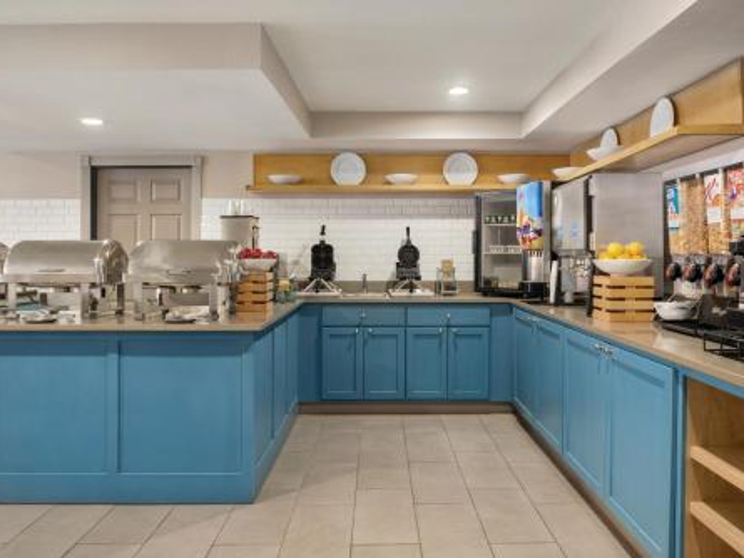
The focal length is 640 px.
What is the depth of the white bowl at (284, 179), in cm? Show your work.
Opposite edges: (267, 179), (302, 179)
Physical size ≈ 32.9 cm
Size in pixels = 302 − 267 = 35 px
Depth = focal length × physical size / size in pixels = 640 × 32.9 / 35 = 601.6 cm
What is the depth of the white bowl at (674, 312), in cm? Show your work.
Opposite edges: (653, 306), (695, 305)
Physical size ≈ 19.8 cm
Size in pixels = √((695 − 653)² + (306 − 305)²) = 42 px
Depth = focal length × physical size / size in pixels = 640 × 19.8 / 42 = 301.7 cm
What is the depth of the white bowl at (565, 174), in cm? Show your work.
Opposite edges: (552, 171), (579, 169)
Physical size ≈ 22.4 cm
Size in pixels = √((579 − 552)² + (171 − 169)²) = 27 px
Depth = focal length × physical size / size in pixels = 640 × 22.4 / 27 = 531.0 cm
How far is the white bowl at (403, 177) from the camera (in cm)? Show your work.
Opposite edges: (384, 177), (417, 177)
Physical size ≈ 31.3 cm
Size in pixels = 417 − 384 = 33 px
Depth = focal length × physical size / size in pixels = 640 × 31.3 / 33 = 607.0 cm
